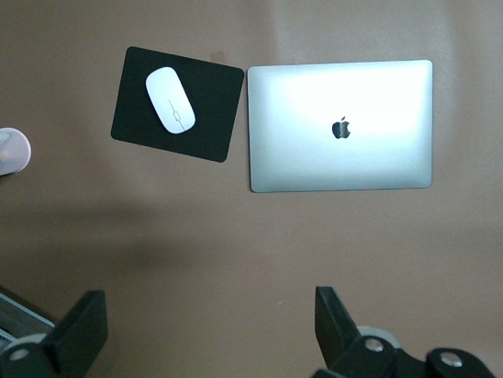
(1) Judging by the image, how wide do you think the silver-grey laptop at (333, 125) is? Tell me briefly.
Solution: Around 209 millimetres, I'd say.
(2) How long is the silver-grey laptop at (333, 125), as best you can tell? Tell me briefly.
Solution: It's about 301 millimetres long.
